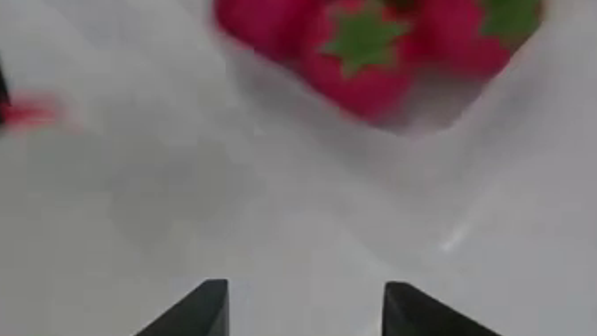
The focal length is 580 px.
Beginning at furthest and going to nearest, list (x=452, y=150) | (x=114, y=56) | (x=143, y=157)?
1. (x=114, y=56)
2. (x=143, y=157)
3. (x=452, y=150)

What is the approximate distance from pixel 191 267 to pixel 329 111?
130 millimetres

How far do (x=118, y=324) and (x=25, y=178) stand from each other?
0.134m

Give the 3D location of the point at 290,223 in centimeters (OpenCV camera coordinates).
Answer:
(-0.6, 3.3, 34.3)

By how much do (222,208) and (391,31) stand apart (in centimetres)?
14.3

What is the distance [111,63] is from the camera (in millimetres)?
421

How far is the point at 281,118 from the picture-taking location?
14.68 inches

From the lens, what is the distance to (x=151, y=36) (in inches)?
16.66

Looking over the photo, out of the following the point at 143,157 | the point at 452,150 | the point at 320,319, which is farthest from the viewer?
the point at 143,157

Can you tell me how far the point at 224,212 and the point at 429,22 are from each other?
159 millimetres

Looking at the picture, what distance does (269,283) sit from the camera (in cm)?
33.0

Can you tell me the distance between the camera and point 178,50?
1.354ft

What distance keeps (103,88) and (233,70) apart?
9.9 centimetres

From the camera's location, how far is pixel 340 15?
31.2cm

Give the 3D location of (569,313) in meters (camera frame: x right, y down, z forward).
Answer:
(0.136, 0.074, 0.295)

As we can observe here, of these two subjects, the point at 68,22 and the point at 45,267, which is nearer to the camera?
the point at 45,267

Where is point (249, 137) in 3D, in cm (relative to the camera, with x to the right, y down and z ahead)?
(-3.2, -1.9, 37.2)

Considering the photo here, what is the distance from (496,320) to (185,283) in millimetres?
175

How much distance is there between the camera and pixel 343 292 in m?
0.320

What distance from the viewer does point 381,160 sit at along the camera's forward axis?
34.8 centimetres

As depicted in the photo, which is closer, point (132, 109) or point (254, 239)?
point (254, 239)

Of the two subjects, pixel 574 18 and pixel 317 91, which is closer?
pixel 317 91

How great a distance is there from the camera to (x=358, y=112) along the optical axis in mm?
317
